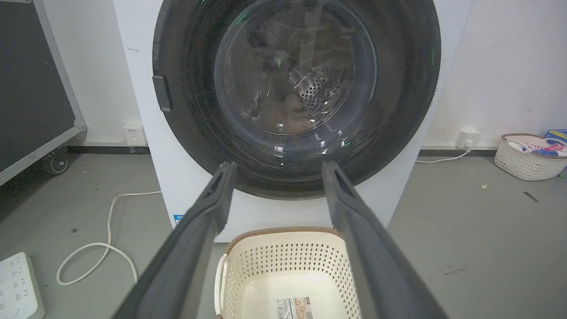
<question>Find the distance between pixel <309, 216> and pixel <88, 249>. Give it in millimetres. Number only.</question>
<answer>673</answer>
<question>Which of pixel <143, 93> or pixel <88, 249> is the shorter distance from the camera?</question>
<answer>pixel <143, 93></answer>
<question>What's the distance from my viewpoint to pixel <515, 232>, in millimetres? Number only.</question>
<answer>752</answer>
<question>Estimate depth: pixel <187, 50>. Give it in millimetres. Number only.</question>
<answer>359</answer>
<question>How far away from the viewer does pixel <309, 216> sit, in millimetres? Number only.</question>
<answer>597</answer>
